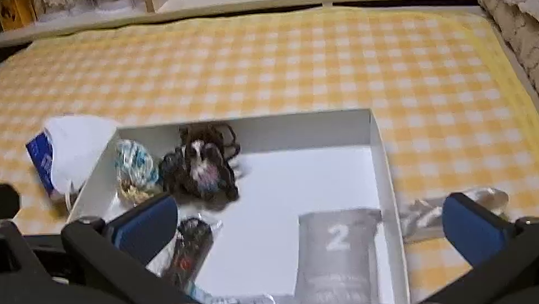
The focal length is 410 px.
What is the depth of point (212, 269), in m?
0.355
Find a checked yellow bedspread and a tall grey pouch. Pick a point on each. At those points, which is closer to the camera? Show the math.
Checked yellow bedspread: at (459, 123), depth ≈ 49.2 cm
Tall grey pouch: at (336, 243), depth ≈ 34.3 cm
Compare the depths: 34.3 < 49.2
Answer: tall grey pouch
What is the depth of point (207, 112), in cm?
55.8
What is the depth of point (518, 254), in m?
0.071
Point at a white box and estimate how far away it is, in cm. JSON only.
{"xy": [311, 160], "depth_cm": 46.6}
